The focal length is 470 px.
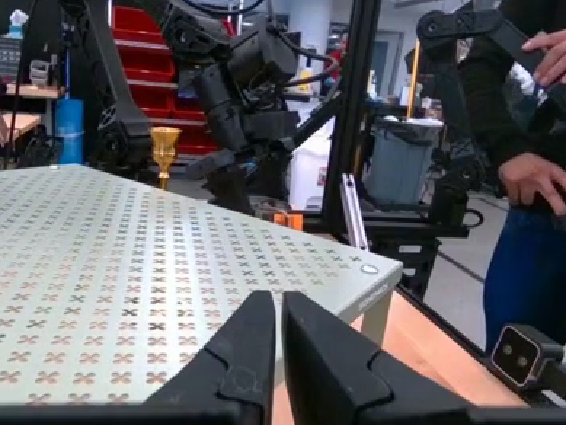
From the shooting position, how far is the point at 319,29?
4341 millimetres

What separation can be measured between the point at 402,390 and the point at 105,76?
710mm

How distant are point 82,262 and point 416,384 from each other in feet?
0.647

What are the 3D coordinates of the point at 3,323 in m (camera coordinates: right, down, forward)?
(-0.103, 0.041, 0.162)

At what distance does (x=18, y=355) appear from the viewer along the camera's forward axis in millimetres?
145

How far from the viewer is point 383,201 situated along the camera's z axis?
2.989 feet

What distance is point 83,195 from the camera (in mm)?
324

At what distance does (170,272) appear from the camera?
22.5cm

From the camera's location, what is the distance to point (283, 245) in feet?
0.931

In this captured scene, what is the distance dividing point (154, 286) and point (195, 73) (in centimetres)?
44.1

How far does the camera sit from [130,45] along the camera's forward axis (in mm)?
4383

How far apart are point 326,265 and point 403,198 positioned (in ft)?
2.245

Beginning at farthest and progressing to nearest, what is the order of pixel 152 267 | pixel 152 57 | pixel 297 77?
1. pixel 152 57
2. pixel 297 77
3. pixel 152 267

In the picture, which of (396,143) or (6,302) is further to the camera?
(396,143)

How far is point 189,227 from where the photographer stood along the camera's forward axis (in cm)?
29.0

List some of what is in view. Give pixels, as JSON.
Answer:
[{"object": "person", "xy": [539, 181]}]

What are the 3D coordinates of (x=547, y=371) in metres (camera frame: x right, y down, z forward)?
(0.232, 0.141, 0.431)
